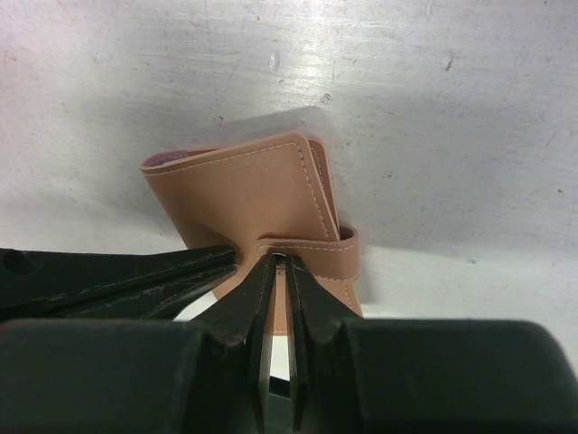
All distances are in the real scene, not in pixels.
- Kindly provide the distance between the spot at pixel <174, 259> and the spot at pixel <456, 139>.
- 0.108 metres.
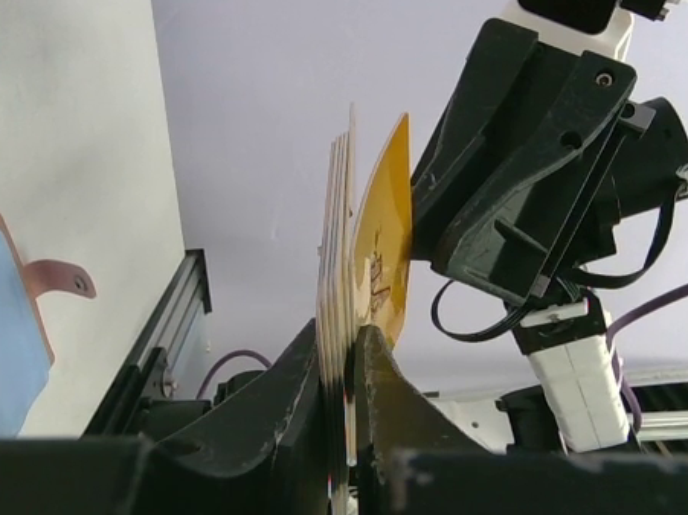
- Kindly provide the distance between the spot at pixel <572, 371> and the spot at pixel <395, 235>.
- 0.304 metres.
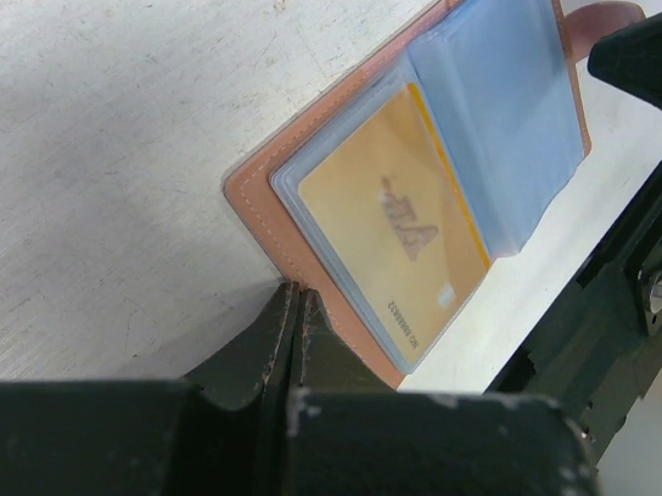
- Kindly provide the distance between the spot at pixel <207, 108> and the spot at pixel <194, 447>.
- 0.102 metres.
